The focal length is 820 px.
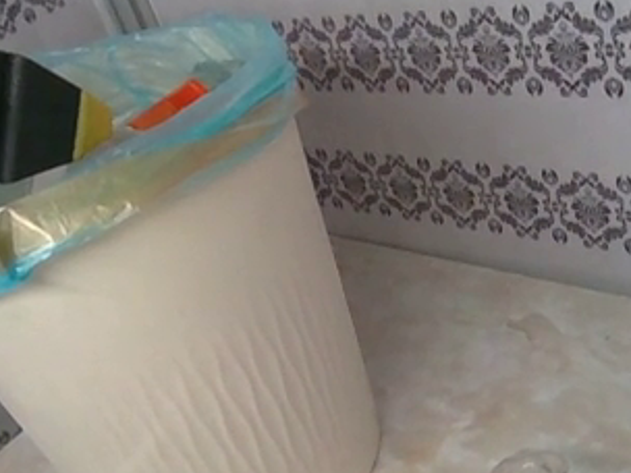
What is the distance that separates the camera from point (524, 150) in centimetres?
64.6

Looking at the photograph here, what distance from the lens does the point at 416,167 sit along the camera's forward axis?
0.730 metres

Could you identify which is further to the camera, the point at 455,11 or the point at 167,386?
the point at 455,11

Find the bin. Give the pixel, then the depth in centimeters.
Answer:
[181,347], 42.8 centimeters

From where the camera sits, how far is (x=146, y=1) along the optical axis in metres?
0.828

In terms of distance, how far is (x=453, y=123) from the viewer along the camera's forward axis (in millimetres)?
674

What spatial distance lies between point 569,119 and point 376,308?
239mm

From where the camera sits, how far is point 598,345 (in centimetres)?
61.4

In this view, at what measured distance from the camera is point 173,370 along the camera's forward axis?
43.3 cm

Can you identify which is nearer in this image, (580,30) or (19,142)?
(19,142)

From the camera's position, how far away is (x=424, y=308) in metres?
0.716

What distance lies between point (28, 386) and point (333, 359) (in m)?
0.185

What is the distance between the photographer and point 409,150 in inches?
28.50

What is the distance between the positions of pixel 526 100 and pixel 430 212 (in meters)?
0.165

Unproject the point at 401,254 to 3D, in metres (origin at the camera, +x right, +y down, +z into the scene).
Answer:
(0.082, 0.017, 0.794)

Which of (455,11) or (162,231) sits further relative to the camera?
(455,11)

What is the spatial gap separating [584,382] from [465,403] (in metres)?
0.085

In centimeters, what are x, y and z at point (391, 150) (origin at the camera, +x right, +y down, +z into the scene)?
(6.7, -7.7, 73.7)
